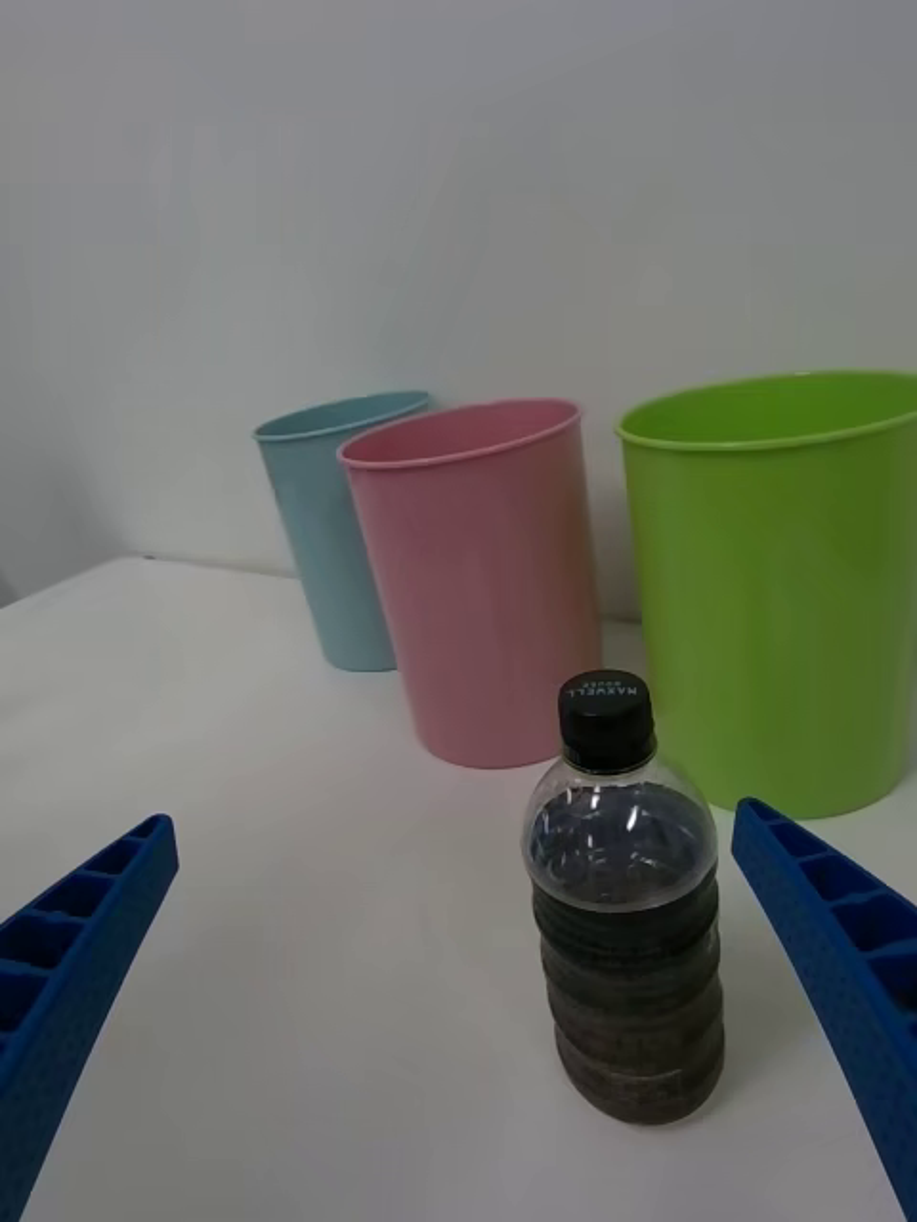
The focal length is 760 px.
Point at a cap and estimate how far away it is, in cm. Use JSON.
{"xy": [597, 718], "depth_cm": 23.5}
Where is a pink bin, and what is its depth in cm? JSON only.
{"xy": [482, 548], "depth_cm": 45.7}
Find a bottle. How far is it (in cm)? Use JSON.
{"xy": [621, 871], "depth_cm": 24.5}
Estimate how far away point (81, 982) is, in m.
0.101
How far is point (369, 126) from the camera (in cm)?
61.5
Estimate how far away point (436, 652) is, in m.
0.500
